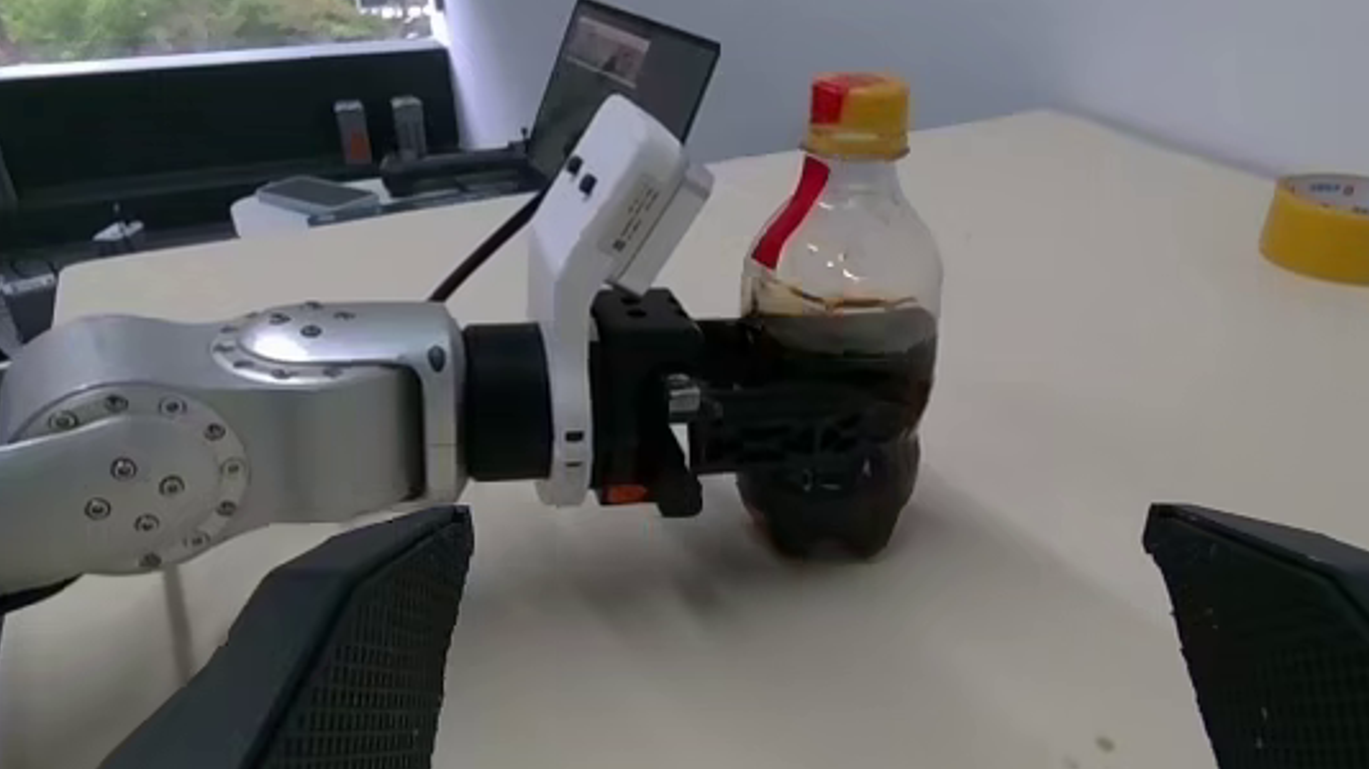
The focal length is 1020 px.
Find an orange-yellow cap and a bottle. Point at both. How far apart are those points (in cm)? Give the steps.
Orange-yellow cap: at (860, 108), depth ≈ 30.9 cm
Bottle: at (842, 272), depth ≈ 32.1 cm
Offset in the image plane ≈ 4.8 cm
Depth offset = 32.1 - 30.9 = 1.2 cm
Total distance = √(offset in the image plane² + depth offset²) = √(4.8² + 1.2²) = 4.9 cm
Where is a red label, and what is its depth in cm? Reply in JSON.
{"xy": [813, 173], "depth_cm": 32.2}
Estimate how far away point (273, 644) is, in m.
0.069
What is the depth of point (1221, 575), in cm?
9.1
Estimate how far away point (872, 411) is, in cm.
33.0
